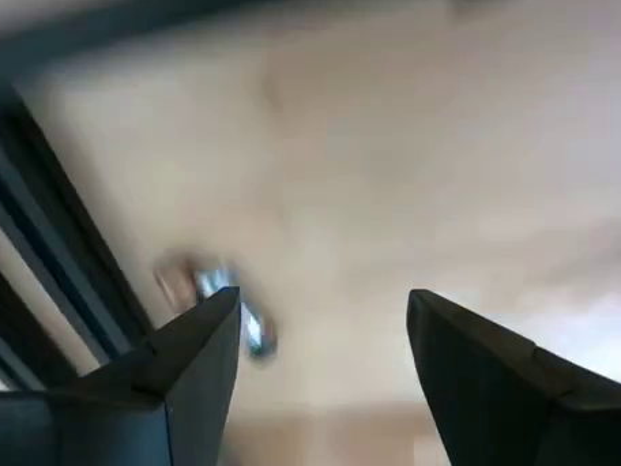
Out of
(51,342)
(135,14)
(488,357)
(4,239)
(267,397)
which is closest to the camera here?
(488,357)

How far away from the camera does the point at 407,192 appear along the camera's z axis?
0.521 feet

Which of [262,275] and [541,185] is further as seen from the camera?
[262,275]

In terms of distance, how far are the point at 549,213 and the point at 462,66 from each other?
0.217 ft

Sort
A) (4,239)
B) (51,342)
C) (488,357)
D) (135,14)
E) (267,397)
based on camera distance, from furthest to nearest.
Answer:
(267,397) → (51,342) → (4,239) → (135,14) → (488,357)

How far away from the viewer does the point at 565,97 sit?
138mm

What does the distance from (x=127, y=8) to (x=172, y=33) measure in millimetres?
13

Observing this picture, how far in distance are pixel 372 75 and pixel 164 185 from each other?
8.2 centimetres

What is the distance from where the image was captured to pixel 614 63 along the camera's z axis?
0.432 feet

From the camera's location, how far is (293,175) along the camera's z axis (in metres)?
0.155

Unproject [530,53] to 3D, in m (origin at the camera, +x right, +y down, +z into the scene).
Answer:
(0.063, -0.052, 0.130)

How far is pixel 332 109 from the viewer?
0.141m

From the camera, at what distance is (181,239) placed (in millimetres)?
173

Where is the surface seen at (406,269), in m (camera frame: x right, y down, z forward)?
(0.038, 0.015, 0.180)

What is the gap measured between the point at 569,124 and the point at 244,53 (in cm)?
10.4

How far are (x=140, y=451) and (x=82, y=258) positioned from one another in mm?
132

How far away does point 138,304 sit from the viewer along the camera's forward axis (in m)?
0.191

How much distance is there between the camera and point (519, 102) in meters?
0.139

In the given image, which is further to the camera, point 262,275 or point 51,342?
point 51,342

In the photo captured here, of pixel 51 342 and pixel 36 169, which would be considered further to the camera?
pixel 51 342

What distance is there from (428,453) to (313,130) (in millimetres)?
216

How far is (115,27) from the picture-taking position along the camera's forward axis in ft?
0.385

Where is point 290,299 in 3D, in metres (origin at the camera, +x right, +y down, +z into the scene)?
(-0.009, 0.029, 0.191)
